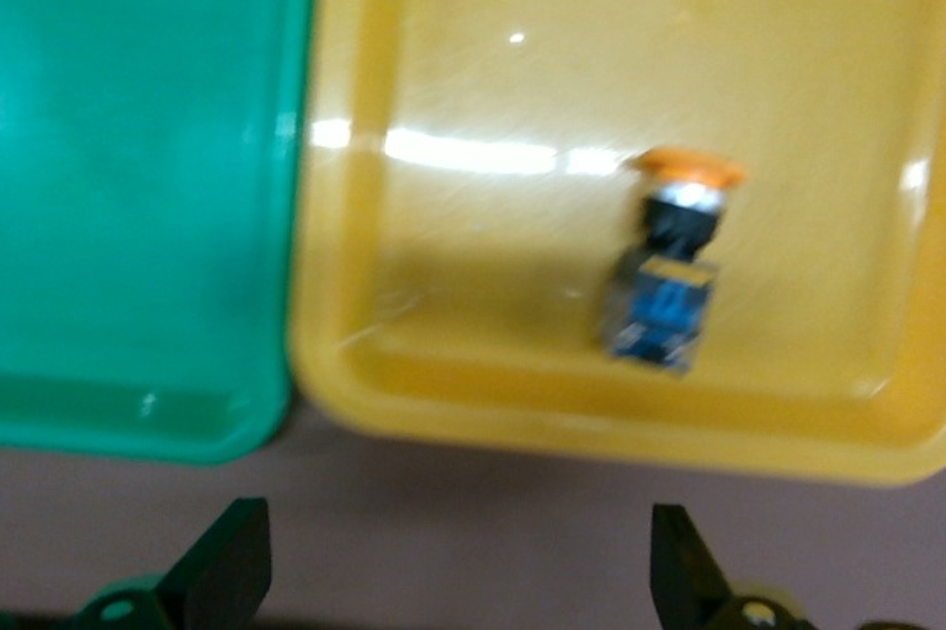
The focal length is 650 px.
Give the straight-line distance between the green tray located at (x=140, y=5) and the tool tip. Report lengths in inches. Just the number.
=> 8.9
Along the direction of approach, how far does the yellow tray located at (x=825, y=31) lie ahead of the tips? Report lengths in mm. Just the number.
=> 108
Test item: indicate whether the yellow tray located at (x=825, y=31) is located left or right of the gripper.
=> right
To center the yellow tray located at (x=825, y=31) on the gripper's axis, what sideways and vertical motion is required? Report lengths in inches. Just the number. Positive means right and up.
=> (5.4, 5.8)
